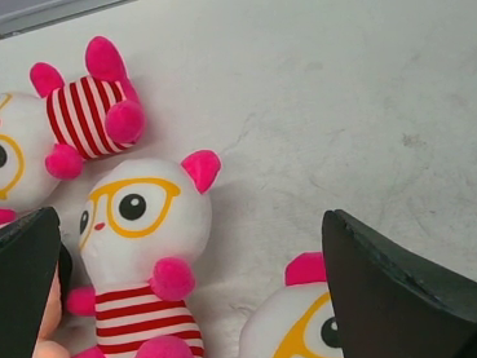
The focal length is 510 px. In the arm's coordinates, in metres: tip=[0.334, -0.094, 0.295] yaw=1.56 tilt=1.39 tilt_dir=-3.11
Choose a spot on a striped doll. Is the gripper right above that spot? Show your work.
Striped doll: pixel (23, 142)
Spot straight below the gripper: (277, 336)
Error right in the image ≈ -0.218 m
Error up in the image ≈ 0.172 m
Image right, in the arm's axes = (cos(yaw), sin(yaw)) = (cos(1.56), sin(1.56)) = (0.011, 1.000)
Image up, in the arm's axes = (-sin(yaw), cos(yaw)) = (-1.000, 0.011)
Move = error right * image right + error up * image up = -0.218 * (0.011, 1.000) + 0.172 * (-1.000, 0.011) = (-0.174, -0.216) m
Target = tip + move = (0.334, -0.094) + (-0.174, -0.216) = (0.160, -0.310) m
Length of the move = sqrt((-0.174)^2 + (-0.216)^2) = 0.277 m
Lined up (within 0.02 m)? 0.277 >= 0.02, so no
